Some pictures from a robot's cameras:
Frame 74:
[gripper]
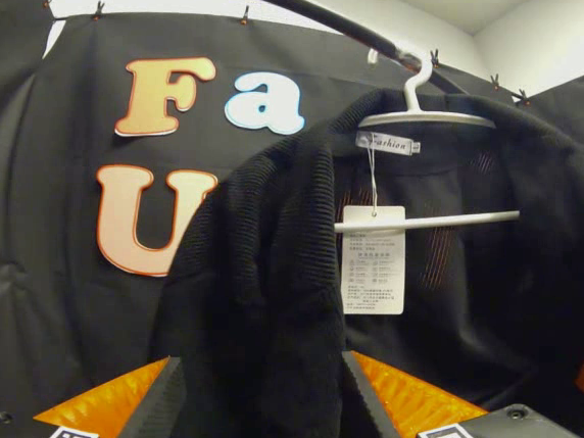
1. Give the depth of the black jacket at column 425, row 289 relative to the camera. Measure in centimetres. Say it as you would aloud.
twenty-two centimetres
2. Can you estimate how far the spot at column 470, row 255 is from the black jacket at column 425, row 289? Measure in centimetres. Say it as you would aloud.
five centimetres
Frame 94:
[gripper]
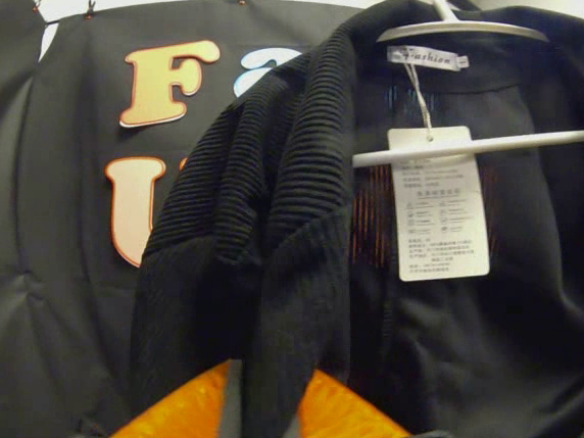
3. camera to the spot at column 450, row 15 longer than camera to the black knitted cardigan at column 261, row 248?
yes
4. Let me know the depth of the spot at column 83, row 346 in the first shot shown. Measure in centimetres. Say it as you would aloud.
seventy-one centimetres
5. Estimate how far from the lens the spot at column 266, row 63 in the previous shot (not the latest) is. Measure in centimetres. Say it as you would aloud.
eighty-eight centimetres
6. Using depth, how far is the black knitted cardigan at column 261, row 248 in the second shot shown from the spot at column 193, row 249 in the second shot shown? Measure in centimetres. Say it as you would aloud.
four centimetres
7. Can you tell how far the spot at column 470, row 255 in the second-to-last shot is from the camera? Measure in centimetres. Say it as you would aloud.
twenty-two centimetres
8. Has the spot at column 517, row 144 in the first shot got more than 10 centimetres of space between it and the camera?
yes
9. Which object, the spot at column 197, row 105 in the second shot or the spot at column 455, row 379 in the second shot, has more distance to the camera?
the spot at column 197, row 105 in the second shot
